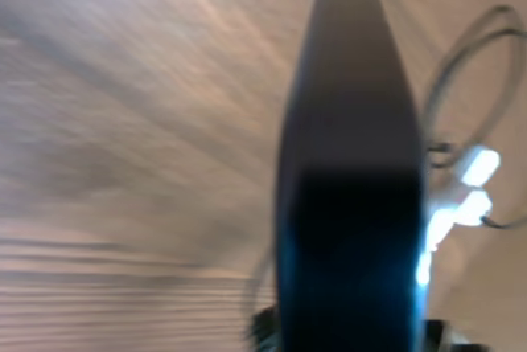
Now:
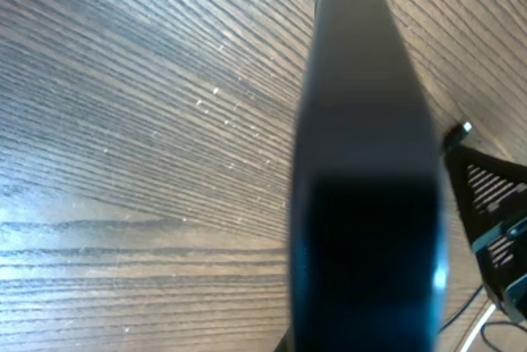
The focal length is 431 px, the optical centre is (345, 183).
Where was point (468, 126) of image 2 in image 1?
hidden
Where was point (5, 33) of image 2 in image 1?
out of view
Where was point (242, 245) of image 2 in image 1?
[50, 235]
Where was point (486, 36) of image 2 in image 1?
hidden
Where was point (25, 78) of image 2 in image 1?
out of view
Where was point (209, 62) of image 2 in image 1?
[2, 0]
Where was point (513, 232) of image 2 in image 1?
hidden
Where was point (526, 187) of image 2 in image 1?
hidden
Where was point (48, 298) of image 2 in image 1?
out of view
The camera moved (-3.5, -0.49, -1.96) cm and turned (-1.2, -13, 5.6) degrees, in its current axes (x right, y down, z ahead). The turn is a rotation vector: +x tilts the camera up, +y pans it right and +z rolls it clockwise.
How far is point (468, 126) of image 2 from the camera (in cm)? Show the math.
In image 1: hidden, so can't triangulate
Depth by eye ≈ 38.0 cm
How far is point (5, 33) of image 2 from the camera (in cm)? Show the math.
In image 1: out of view, so can't triangulate
Depth by eye ≈ 16.6 cm
